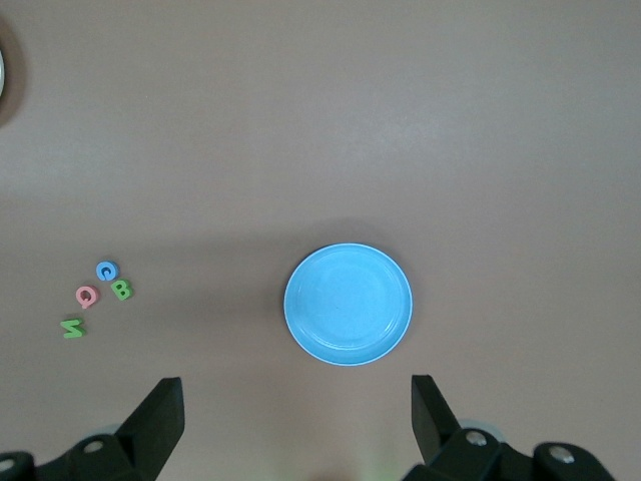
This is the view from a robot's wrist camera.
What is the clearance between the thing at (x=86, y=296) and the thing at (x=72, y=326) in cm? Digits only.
2.2
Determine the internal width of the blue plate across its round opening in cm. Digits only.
18.5
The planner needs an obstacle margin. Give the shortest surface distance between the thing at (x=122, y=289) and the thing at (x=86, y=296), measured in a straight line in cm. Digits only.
2.6
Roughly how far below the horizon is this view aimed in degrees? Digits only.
81
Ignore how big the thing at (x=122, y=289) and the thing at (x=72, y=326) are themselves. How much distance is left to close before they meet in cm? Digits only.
7.6
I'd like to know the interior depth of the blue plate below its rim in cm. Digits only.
1.9
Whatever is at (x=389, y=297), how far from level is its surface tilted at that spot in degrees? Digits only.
13
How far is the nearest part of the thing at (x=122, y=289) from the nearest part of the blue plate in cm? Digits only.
24.9
